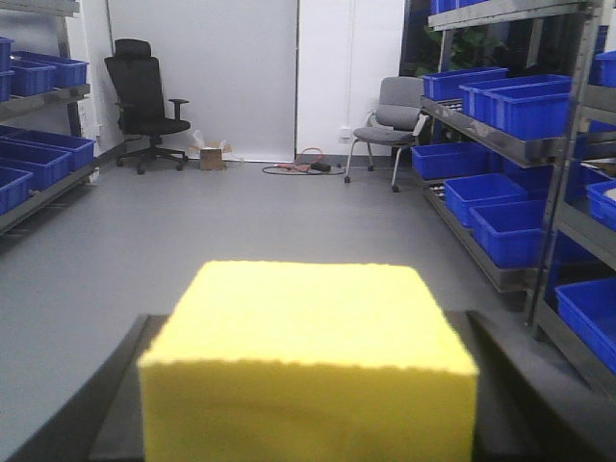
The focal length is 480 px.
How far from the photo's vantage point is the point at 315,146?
14.991ft

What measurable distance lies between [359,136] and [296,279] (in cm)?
400.0

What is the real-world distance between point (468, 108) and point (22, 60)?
8.826ft

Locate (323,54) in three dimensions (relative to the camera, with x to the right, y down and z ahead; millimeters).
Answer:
(175, -1461, 4333)

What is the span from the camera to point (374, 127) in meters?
4.162

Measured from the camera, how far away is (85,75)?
11.349ft

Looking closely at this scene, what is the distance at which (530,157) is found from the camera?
185.3 cm

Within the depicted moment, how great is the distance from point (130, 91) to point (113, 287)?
251.6cm

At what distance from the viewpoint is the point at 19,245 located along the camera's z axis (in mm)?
2701

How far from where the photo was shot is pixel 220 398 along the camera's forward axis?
0.235 feet

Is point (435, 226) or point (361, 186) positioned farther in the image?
point (361, 186)

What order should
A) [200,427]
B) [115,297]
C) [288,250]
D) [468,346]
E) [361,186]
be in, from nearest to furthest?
[200,427] < [468,346] < [115,297] < [288,250] < [361,186]

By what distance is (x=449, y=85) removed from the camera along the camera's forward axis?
10.400 feet

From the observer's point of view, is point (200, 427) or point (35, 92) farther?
point (35, 92)

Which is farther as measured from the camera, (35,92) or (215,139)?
(215,139)

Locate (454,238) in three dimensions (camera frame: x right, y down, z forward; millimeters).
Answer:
(915, 140, 2912)

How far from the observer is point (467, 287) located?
231.5cm

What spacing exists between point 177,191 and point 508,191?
2.397 meters

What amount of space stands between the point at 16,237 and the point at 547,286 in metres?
2.794

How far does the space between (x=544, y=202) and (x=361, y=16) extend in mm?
2676

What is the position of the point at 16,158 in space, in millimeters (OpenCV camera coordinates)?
(-1850, -368, 3105)

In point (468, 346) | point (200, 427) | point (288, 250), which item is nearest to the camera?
point (200, 427)

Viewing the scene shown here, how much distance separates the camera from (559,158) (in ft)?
5.632
